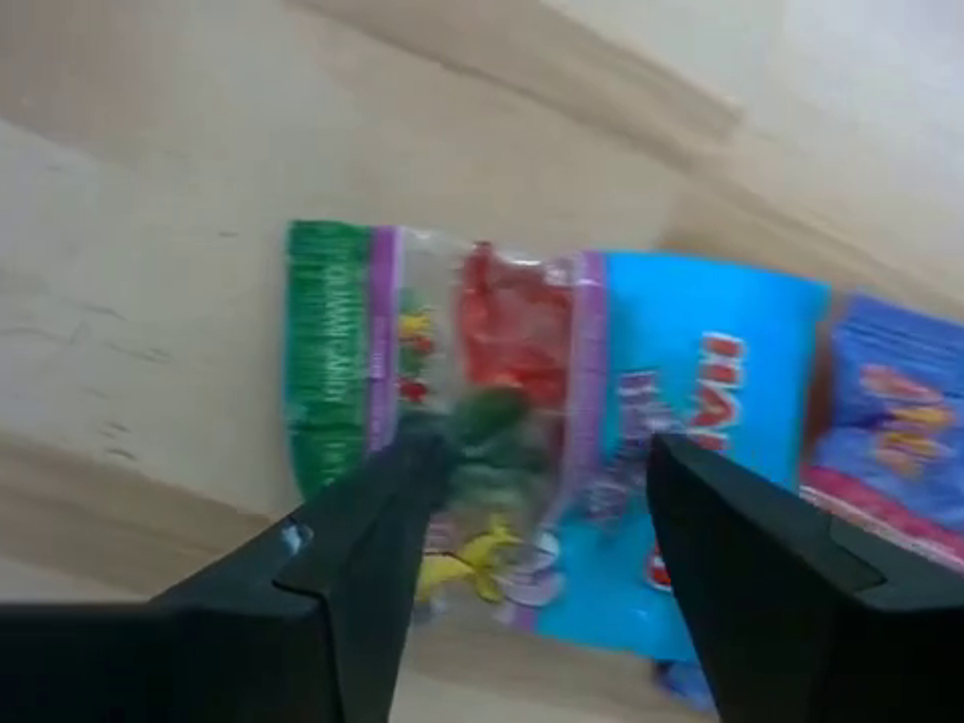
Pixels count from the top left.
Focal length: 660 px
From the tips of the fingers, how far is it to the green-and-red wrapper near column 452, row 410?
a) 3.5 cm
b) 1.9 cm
b

